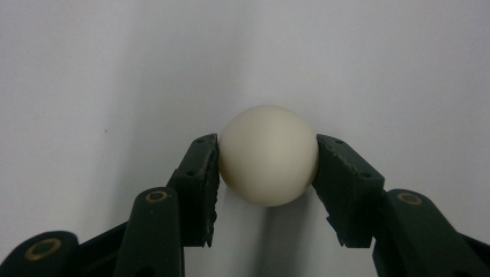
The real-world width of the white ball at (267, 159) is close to 33 mm.
